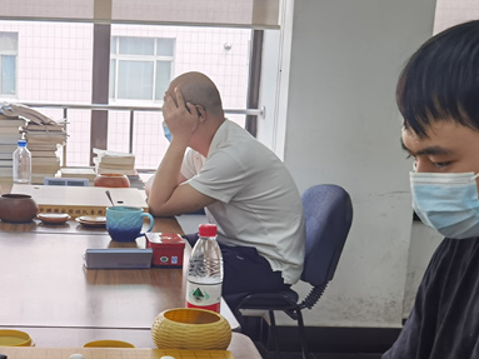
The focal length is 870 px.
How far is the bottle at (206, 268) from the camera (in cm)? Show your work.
Edge pixels: (209, 223), (201, 309)
Actual size: about 15.8 cm
Apparent size = sqrt((209 - 201)^2 + (309 - 223)^2) = 86 px
Distance = focal length * actual size / apparent size = 870 * 15.8 / 86 = 159.8 cm
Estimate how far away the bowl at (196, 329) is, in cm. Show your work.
Edge pixels: (151, 326), (231, 331)
Actual size: about 13.9 cm
Apparent size = sqrt((231 - 151)^2 + (331 - 326)^2) = 80 px
Distance = focal length * actual size / apparent size = 870 * 13.9 / 80 = 151.2 cm
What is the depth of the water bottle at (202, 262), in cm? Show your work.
Edge pixels: (209, 223), (201, 309)
Actual size: about 15.8 cm
Apparent size = sqrt((209 - 201)^2 + (309 - 223)^2) = 86 px
Distance = focal length * actual size / apparent size = 870 * 15.8 / 86 = 159.8 cm
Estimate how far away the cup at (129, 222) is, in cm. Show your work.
Edge pixels: (105, 223), (153, 223)
Actual size: about 14.0 cm
Apparent size = 153 - 105 = 48 px
Distance = focal length * actual size / apparent size = 870 * 14.0 / 48 = 253.8 cm
